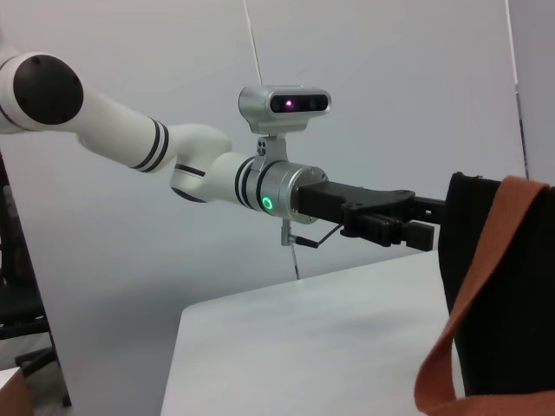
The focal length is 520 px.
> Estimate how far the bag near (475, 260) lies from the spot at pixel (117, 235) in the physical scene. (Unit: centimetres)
61.2 centimeters
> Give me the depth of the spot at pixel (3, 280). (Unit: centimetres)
204.6 centimeters
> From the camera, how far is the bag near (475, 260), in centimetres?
30.5 centimeters
